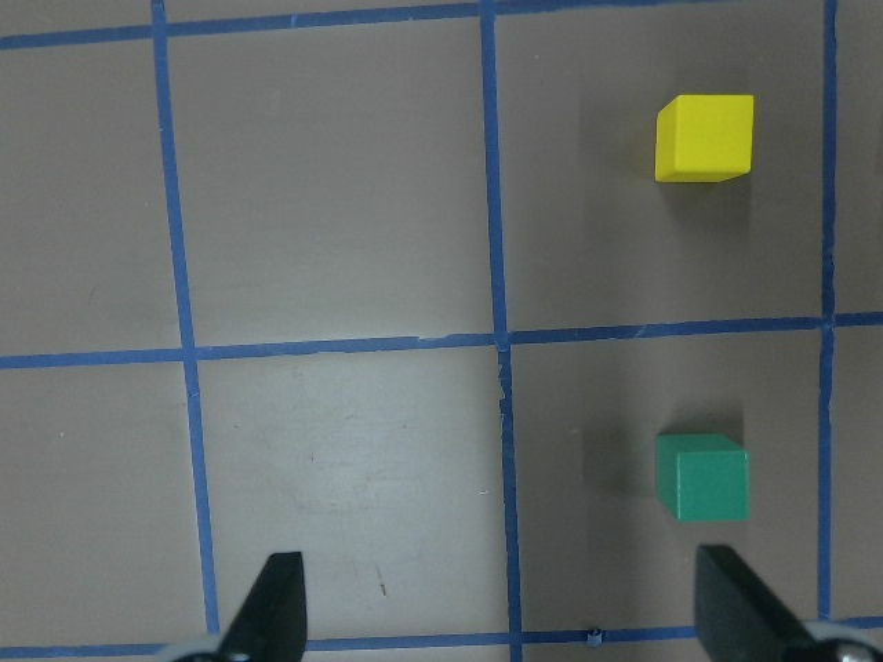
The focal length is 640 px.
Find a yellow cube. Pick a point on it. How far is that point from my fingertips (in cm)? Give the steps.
Where the fingertips would meet: pixel (494, 562), depth ≈ 16.0 cm
Yellow cube: pixel (707, 138), depth ≈ 41.8 cm
Forward = object depth − fingertip depth = 41.8 − 16.0 = 25.8 cm
Right of the fingertips ≈ 15.9 cm
Down from the fingertips ≈ -18.5 cm
Distance = √(forward² + right² + down²) = √(25.8² + 15.9² + (-18.5)²) = 35.5 cm
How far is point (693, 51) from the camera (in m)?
0.458
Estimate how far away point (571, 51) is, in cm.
46.0
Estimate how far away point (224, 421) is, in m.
0.493
